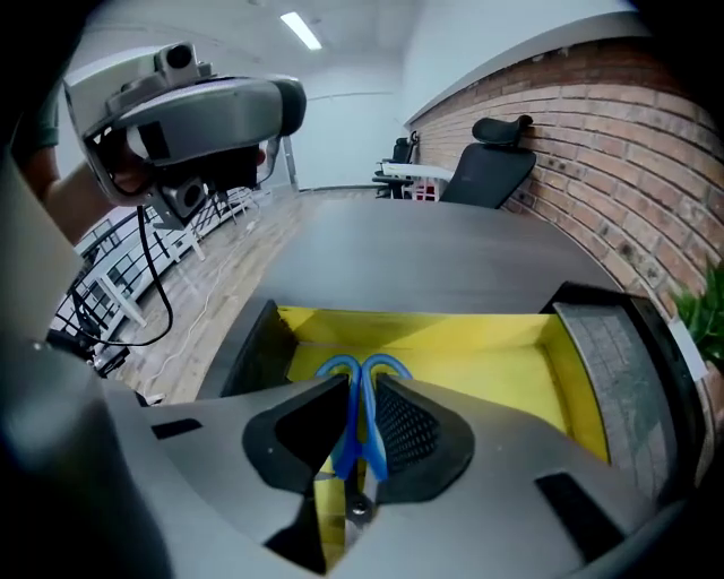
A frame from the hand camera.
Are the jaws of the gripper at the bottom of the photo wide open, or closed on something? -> The gripper's jaws are closed on something.
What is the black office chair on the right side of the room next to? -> The black office chair is next to a brick wall.
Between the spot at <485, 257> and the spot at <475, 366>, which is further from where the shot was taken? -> the spot at <485, 257>
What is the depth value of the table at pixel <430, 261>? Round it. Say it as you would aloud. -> twenty-two centimetres
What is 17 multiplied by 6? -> 17 multiplied by 6 is 102.
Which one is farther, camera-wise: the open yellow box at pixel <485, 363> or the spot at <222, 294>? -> the spot at <222, 294>
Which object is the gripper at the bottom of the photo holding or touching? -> The gripper is holding a pair of scissors with blue handles.
